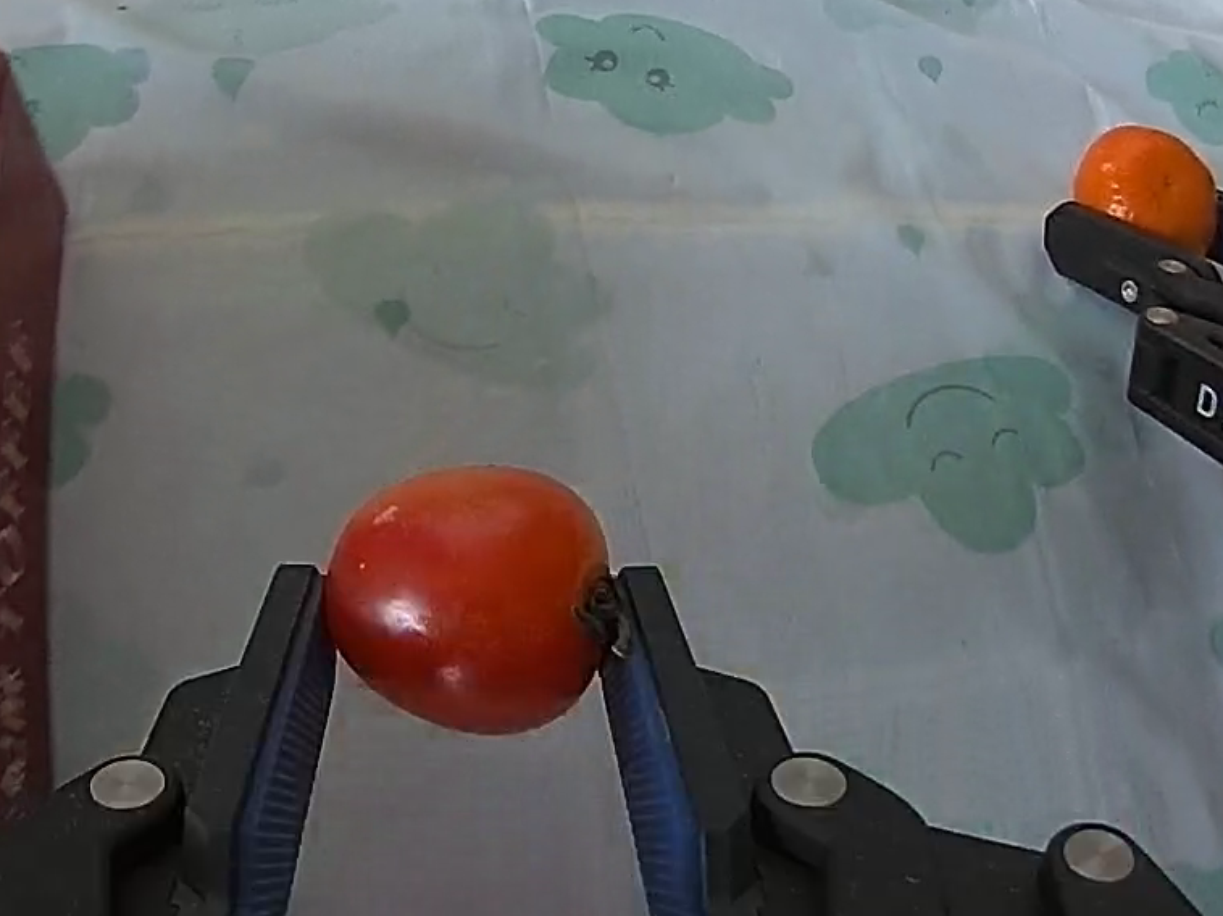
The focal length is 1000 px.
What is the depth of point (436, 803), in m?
0.15
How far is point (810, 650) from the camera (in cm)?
17.0
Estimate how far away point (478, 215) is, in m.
0.22
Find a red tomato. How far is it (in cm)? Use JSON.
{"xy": [462, 581], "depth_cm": 10.2}
